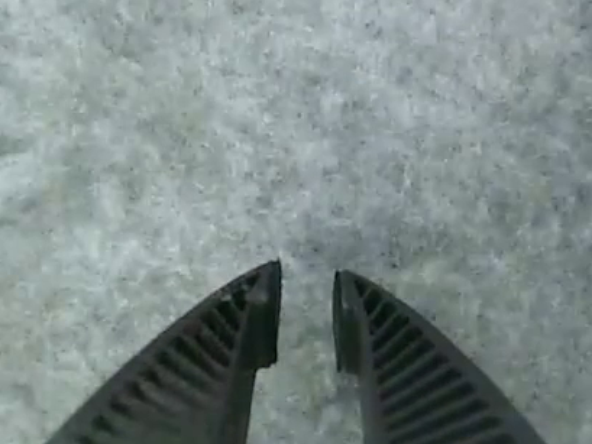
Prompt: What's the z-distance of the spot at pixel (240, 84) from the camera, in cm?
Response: about 14 centimetres

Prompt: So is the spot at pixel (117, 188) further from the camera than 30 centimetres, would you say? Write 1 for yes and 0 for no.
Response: 0

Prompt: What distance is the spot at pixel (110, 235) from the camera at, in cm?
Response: about 14 centimetres

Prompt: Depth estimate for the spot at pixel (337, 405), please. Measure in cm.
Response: about 14 centimetres

